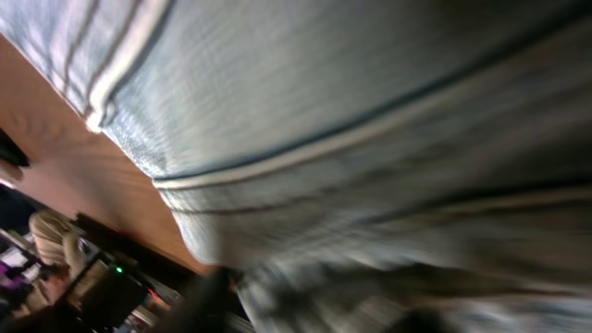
> Compute the depth of pixel (324, 42) in camera coordinates. Report lengths in cm. Just the number.
9.5
> quick check: pixel (96, 265) or pixel (160, 209) closer to cam?
pixel (160, 209)
> How much distance separates the camera from pixel (342, 150), in cm? Just the number.
11.3
> distance camera pixel (67, 26)
Report lengths in cm. Just the number.
14.7
> Tell me the distance between pixel (342, 243) and pixel (324, 42). Report lengths in cm. Just the number.
8.5
> Is pixel (565, 214) less than 7cm out from the lens? Answer yes or no.
No
